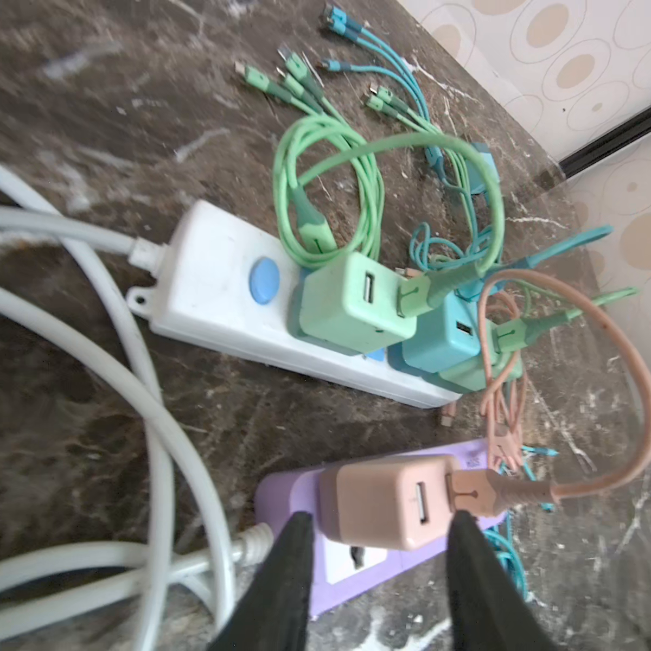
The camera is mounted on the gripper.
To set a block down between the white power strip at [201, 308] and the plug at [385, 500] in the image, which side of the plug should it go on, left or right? Left.
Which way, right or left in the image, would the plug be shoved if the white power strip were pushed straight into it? Right.
